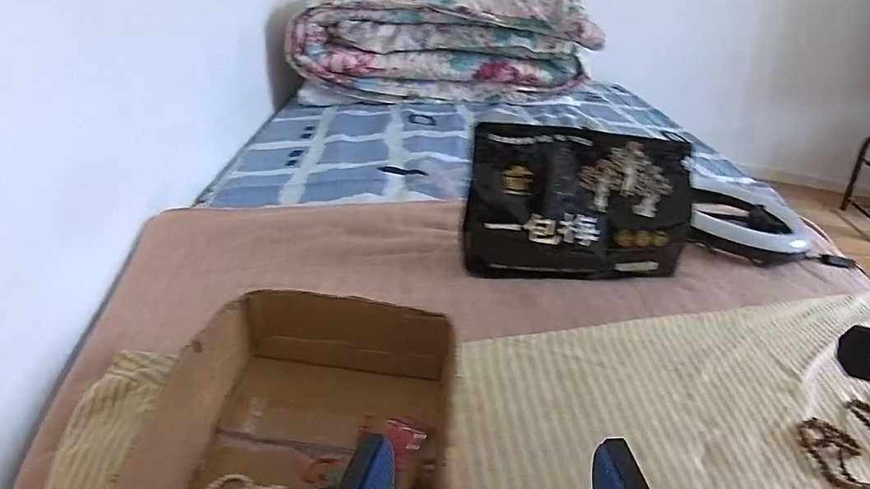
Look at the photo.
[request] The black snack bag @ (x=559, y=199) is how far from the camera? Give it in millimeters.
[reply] Approximately 484 mm.
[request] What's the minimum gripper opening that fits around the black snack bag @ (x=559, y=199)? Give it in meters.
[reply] Approximately 0.149 m.
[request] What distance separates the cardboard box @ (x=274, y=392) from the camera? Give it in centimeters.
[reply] Approximately 34.4 cm.
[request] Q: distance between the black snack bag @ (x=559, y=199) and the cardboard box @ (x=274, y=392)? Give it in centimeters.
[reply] Approximately 31.4 cm.
